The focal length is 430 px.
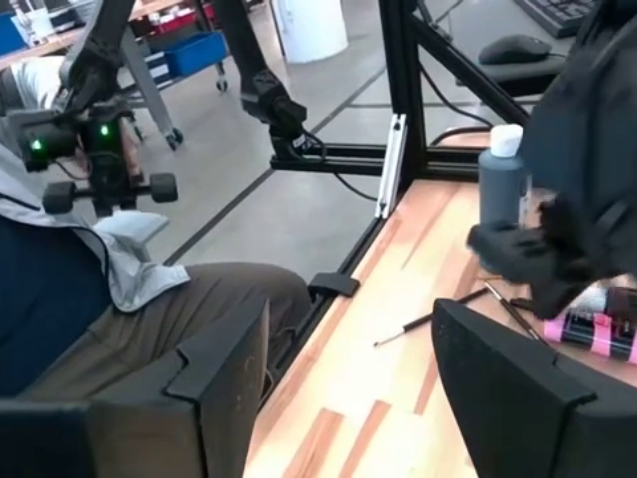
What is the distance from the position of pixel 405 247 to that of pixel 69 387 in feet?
1.971

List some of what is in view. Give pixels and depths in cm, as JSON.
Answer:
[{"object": "seated person", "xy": [7, 267], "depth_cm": 69.4}]

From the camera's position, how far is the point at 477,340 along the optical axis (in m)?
0.083

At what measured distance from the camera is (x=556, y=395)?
0.204 feet

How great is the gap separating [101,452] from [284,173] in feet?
8.597

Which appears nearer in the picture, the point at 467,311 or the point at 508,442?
the point at 508,442

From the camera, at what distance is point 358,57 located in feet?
13.151

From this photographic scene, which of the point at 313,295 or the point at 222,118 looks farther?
the point at 222,118

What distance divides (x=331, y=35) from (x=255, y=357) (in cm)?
439.5

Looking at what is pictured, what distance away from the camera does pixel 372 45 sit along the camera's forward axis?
13.711ft

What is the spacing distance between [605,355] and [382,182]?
1.125ft

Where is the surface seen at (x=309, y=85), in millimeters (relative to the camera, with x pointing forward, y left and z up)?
(3678, 76, 1307)

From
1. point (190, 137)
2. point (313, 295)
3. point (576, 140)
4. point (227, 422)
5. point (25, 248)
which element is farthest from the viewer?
point (190, 137)

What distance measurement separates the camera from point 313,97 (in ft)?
11.195

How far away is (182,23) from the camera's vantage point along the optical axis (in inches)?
140.92

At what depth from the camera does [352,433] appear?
0.372 meters

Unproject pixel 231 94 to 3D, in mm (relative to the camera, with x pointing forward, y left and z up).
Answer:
(4166, 845, 1397)

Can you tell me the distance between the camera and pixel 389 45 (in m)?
0.567
